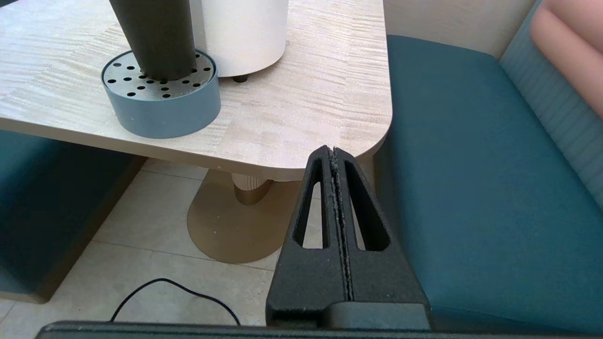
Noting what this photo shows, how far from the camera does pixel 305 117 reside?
382 millimetres

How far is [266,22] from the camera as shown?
0.380 meters

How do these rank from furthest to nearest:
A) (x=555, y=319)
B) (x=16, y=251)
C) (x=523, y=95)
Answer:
(x=523, y=95)
(x=16, y=251)
(x=555, y=319)

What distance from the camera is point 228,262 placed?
39.30 inches

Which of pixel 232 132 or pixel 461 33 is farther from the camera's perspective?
pixel 461 33

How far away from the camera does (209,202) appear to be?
3.759 ft

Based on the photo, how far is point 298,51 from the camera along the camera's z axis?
50.8cm

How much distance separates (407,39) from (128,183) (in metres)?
1.338

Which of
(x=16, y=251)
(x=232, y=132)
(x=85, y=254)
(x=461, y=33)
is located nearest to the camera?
(x=232, y=132)

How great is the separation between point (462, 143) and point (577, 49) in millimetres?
520

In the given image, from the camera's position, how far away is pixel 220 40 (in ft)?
1.199

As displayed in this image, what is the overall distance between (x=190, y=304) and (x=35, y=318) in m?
0.413

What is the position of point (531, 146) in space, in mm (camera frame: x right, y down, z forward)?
(697, -72, 918)

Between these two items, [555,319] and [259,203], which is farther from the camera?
[259,203]

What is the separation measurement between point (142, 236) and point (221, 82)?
828 millimetres

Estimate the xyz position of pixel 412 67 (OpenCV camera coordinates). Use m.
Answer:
(0.439, -0.412, 1.213)

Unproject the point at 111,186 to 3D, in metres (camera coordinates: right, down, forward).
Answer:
(-0.655, 0.055, 1.036)

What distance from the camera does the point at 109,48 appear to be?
0.448m

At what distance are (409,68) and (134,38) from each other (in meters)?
1.124

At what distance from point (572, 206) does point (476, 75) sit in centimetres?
64.9

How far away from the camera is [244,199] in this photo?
1.150 meters

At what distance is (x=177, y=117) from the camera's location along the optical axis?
0.312 metres

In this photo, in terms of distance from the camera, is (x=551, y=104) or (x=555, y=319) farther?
(x=551, y=104)
